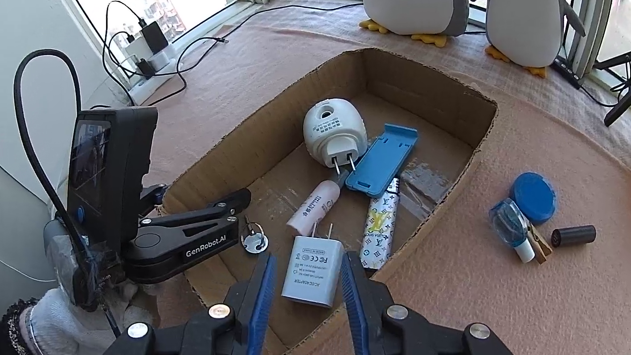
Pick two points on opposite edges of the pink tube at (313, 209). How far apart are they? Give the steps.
True span ~ 5.6 cm
Edges: (294, 234), (336, 182)
Span in the image = sqrt((336 - 294)**2 + (234 - 182)**2) = 67 px
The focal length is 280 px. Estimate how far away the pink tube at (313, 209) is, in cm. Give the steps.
Depth = focal length * true span / span in the image = 280 * 5.6 / 67 = 23.4 cm
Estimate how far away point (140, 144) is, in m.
0.13
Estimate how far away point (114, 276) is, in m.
0.12
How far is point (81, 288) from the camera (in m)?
0.10
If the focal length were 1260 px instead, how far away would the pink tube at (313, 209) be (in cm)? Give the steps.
Depth = focal length * true span / span in the image = 1260 * 5.6 / 67 = 105.3 cm
